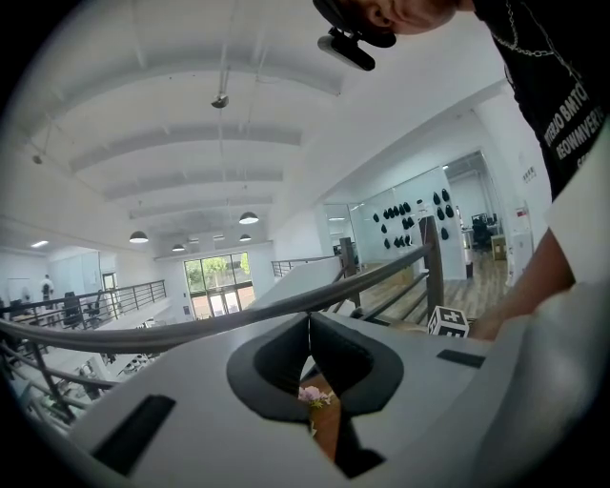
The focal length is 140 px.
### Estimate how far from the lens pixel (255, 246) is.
273.3 inches.

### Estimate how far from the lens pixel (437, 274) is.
43.5 inches.

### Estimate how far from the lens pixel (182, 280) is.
223.1 inches.

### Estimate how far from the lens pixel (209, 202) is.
167.4 inches.

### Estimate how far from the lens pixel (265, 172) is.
155.5 inches.

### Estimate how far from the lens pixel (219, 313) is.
247.5 inches.

